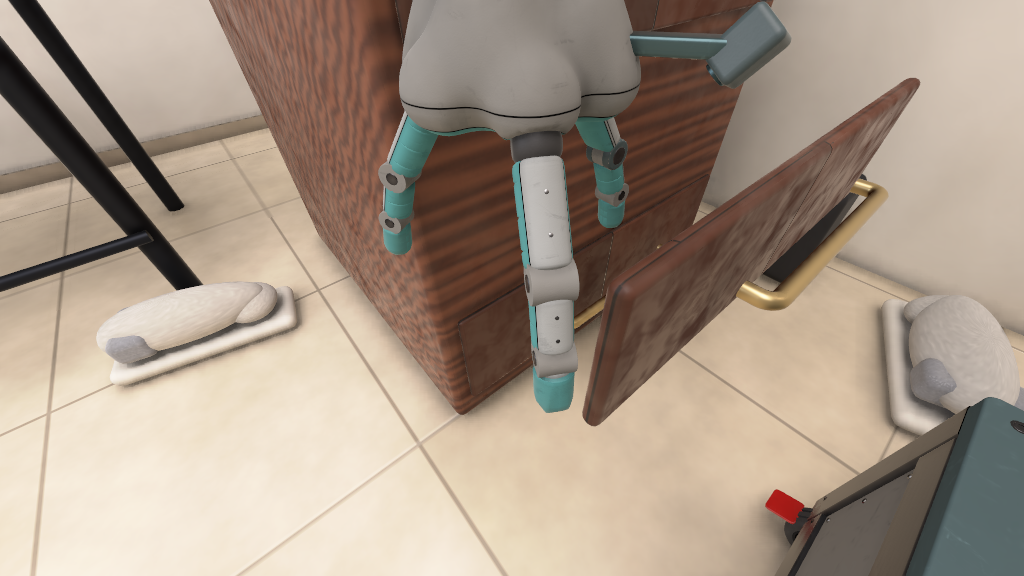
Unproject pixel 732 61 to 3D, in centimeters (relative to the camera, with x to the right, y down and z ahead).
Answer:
(8.9, -9.1, 15.1)

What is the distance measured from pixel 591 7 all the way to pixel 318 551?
617 millimetres

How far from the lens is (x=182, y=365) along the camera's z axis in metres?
0.679

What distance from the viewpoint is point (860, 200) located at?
0.777 metres

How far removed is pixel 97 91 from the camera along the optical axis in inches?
34.75

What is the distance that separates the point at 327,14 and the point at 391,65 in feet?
0.216

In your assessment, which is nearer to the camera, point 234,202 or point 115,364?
point 115,364

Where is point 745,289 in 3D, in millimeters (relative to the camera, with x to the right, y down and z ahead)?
(190, 1, 304)

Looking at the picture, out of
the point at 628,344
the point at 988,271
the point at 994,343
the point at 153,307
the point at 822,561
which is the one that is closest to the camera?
the point at 628,344

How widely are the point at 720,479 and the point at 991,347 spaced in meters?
0.425

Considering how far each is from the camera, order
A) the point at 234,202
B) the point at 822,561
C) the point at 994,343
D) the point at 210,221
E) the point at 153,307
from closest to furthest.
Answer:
the point at 822,561, the point at 994,343, the point at 153,307, the point at 210,221, the point at 234,202

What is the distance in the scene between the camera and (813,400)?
0.604 m

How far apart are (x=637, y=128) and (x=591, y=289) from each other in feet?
0.842

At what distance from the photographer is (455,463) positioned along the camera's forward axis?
0.548m

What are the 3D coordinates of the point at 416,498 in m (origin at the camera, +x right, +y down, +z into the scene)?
(-0.132, 0.290, 0.515)

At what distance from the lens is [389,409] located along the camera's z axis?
24.14 inches

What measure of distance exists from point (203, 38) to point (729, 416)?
192.7 cm

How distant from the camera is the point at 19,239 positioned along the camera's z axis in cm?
100.5

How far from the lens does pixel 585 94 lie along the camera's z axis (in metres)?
0.164

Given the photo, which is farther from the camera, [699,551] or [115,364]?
[115,364]

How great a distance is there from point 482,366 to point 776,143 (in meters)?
0.837

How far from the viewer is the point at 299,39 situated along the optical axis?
346 millimetres
